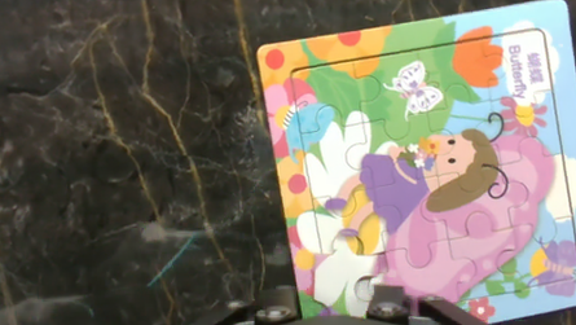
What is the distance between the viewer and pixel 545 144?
0.27 m

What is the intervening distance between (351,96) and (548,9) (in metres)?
0.10

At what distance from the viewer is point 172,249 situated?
277mm

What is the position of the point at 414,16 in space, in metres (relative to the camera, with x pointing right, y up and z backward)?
(0.059, 0.069, -0.268)

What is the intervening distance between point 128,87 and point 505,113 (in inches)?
6.88

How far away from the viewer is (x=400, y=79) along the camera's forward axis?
268mm

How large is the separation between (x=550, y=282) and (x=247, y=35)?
0.19 m

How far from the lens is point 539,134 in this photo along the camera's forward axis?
0.887 feet

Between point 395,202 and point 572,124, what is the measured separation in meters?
0.09

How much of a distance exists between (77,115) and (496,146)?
193 millimetres

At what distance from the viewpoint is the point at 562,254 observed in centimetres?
27.6

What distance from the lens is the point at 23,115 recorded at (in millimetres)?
271

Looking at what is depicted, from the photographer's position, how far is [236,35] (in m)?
0.27

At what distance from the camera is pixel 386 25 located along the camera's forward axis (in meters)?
0.27

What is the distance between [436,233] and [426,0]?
0.11 meters

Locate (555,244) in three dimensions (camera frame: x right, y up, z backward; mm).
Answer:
(129, -40, -275)

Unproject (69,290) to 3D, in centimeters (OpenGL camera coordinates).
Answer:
(-9.8, -5.7, -27.8)

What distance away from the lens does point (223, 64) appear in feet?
0.88
